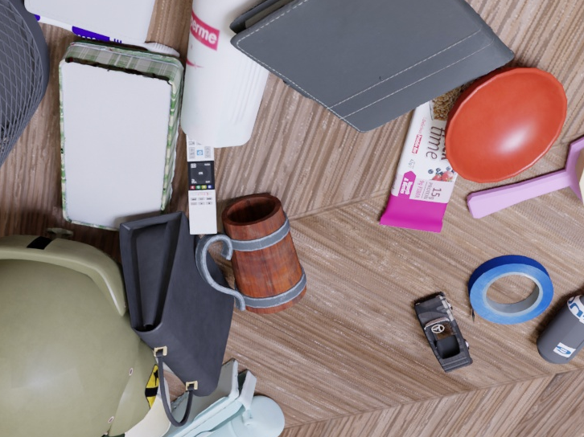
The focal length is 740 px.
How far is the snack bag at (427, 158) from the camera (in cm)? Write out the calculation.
Edge pixels: (453, 89), (411, 229)
True size across the view ≈ 15.1 cm
Size in the image = sqrt((453 - 411)^2 + (229 - 89)^2) = 146 px
Depth = focal length * true size / size in the image = 740 * 15.1 / 146 = 76.5 cm
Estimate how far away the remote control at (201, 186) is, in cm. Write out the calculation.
Edge pixels: (197, 142), (201, 235)
True size across the view ≈ 9.7 cm
Size in the image = sqrt((201 - 197)^2 + (235 - 142)^2) = 93 px
Depth = focal length * true size / size in the image = 740 * 9.7 / 93 = 77.2 cm
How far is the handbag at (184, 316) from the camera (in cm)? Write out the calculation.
Edge pixels: (121, 223), (215, 389)
True size across the view ≈ 20.3 cm
Size in the image = sqrt((215 - 121)^2 + (389 - 223)^2) = 191 px
Depth = focal length * true size / size in the image = 740 * 20.3 / 191 = 78.6 cm
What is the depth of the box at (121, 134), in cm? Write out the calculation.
Edge pixels: (115, 43), (115, 229)
True size across the view ≈ 19.0 cm
Size in the image = 229 - 43 = 186 px
Depth = focal length * true size / size in the image = 740 * 19.0 / 186 = 75.6 cm
